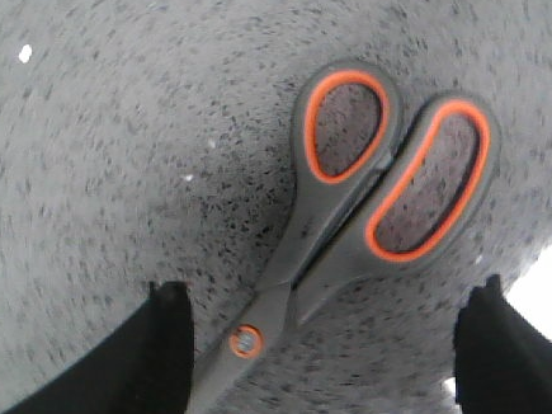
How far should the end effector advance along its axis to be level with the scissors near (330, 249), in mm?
100

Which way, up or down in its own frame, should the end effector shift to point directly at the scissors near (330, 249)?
down

